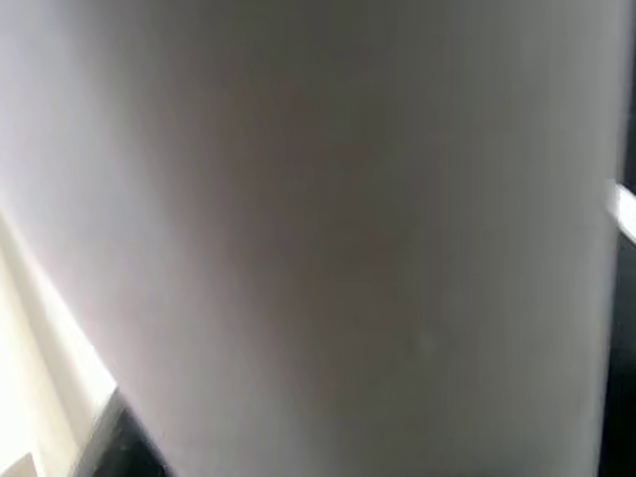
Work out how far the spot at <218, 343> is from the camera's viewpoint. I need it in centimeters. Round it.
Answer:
6 cm
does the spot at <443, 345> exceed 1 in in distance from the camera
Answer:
yep
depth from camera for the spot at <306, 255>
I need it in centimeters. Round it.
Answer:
6 cm
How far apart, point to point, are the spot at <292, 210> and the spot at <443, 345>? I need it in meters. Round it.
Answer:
0.02 m
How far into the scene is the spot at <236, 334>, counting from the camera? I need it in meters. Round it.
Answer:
0.06 m
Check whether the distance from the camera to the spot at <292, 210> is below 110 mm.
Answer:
yep
